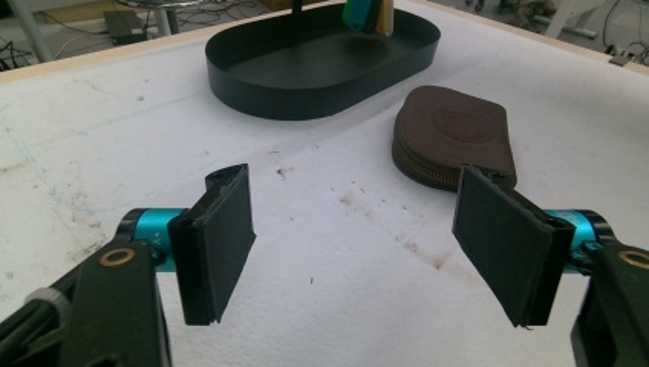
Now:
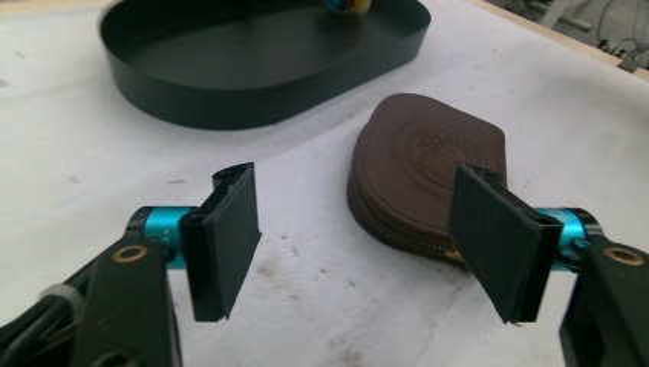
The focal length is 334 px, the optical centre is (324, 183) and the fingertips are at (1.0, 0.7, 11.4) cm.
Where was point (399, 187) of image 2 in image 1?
[431, 143]
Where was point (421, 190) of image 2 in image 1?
[447, 144]
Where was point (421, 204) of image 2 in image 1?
[448, 152]
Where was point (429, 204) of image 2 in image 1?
[453, 151]
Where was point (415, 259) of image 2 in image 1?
[447, 193]
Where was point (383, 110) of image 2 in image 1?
[411, 99]
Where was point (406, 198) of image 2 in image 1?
[437, 149]
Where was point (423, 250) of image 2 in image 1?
[452, 184]
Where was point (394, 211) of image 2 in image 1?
[429, 156]
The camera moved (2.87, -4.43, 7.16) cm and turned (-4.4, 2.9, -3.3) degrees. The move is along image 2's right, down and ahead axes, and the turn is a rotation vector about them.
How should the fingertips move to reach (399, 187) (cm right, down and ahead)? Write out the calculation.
In image 1: (431, 143)
Lens distortion: small
Corrected for the turn = (431, 143) rotated by (4.4, -2.9, 3.3) degrees = (417, 123)
Shift in y = 123 - 187 = -64 px
Pixels from centre = 123 - 183 = -60 px
Depth = (focal length · move down - pixels from centre · move ahead) / shift = (334 · (-4.43) - (-60) · 7.16) / (-64) = (-1479.62 - (-429.6)) / (-64) = -1050.02 / (-64) = 16.4 cm
Right of the camera = (x - centre x) · depth / focal length = (399 - 324) · 16.4 / 334 = 3.7 cm
Down from the camera = (y - centre y) · depth / focal length = (187 - 183) · 16.4 / 334 = 0.2 cm
Offset = (right, down, depth) - fingertips = (3.7, 0.2, 16.4) - (1.0, 0.7, 11.4) = (2.7, -0.5, 5.0) cm
Between the fingers? no
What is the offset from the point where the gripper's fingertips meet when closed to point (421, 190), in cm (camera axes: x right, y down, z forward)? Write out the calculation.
In image 1: (447, 144)
Lens distortion: small
Corrected for the turn = (447, 144) rotated by (4.4, -2.9, 3.3) degrees = (432, 125)
Shift in y = 125 - 190 = -65 px
Pixels from centre = 125 - 183 = -58 px
Depth = (focal length · move down - pixels from centre · move ahead) / shift = (334 · (-4.43) - (-58) · 7.16) / (-65) = (-1479.62 - (-415.28)) / (-65) = -1064.34 / (-65) = 16.4 cm
Right of the camera = (x - centre x) · depth / focal length = (421 - 324) · 16.4 / 334 = 4.8 cm
Down from the camera = (y - centre y) · depth / focal length = (190 - 183) · 16.4 / 334 = 0.3 cm
Offset = (right, down, depth) - fingertips = (4.8, 0.3, 16.4) - (1.0, 0.7, 11.4) = (3.8, -0.4, 5.0) cm
Between the fingers? no
